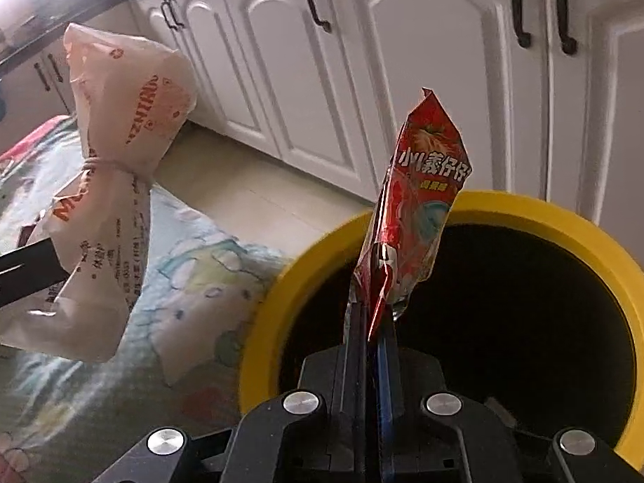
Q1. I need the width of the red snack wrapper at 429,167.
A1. It measures about 2.2 cm.

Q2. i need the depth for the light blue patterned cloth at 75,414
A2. About 19.5 cm.

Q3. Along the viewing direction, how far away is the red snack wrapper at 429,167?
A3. About 14.6 cm from the camera.

